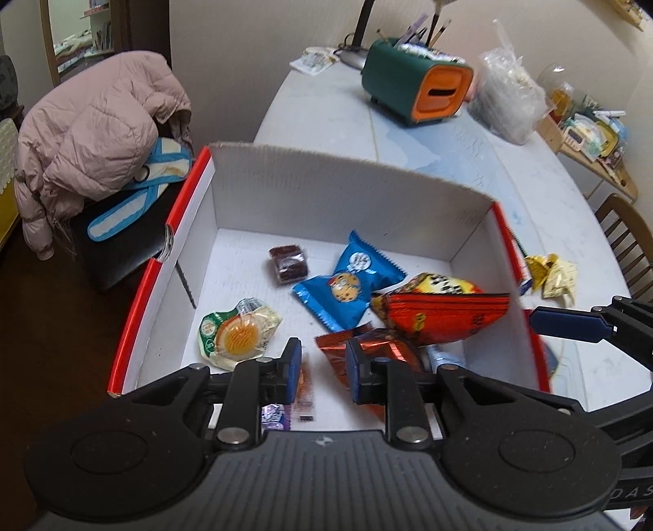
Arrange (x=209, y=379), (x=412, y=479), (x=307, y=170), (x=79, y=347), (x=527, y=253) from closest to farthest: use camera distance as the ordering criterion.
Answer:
(x=412, y=479), (x=209, y=379), (x=307, y=170), (x=527, y=253), (x=79, y=347)

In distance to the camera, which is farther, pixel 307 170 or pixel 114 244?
pixel 114 244

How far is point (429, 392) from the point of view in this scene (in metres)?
0.091

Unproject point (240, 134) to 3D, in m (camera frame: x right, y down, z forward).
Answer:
(-0.323, -0.540, 1.086)

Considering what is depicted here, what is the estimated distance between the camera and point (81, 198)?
58.0 centimetres

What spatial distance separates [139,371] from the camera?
148 millimetres

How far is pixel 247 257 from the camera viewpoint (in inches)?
11.80

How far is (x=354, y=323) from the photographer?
26.3 cm

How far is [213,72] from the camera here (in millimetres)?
852

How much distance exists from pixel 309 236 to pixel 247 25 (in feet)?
2.869

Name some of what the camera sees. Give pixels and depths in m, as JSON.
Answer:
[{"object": "blue cookie packet", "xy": [347, 282], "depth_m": 0.267}, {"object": "big red-and-yellow crinkled snack bag", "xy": [441, 311], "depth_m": 0.220}, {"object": "green-and-orange round-print packet", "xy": [237, 331], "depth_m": 0.222}, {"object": "dark brown wrapped square", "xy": [288, 264], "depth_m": 0.275}]

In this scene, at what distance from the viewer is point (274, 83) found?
89.8cm

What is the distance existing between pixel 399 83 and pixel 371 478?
558 millimetres

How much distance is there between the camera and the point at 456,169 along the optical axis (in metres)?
0.467

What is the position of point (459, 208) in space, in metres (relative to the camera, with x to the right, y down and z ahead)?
(0.134, -0.063, 0.274)

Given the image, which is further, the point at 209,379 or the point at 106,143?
the point at 106,143

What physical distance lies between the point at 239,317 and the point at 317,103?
454 mm

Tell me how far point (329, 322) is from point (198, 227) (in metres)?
0.139
